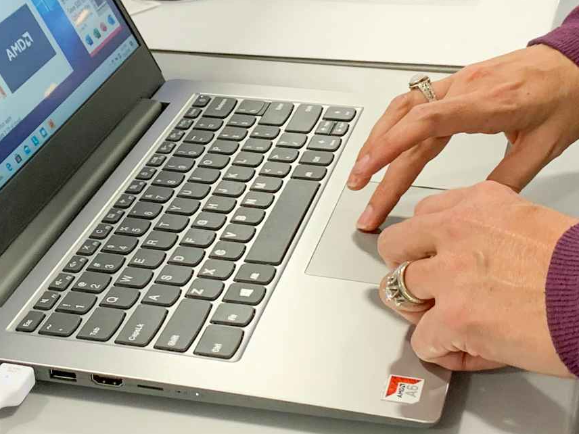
1. From the camera's point of view, is the spot at column 443, row 351 or the spot at column 519, row 71 farther away?
the spot at column 519, row 71
2. The black laptop keyboard at pixel column 199, row 230 is how far from the camera?
~87.8cm
3. I want to know how far the spot at column 519, row 71 is from the black laptop keyboard at pixel column 199, row 230.
~18.7cm
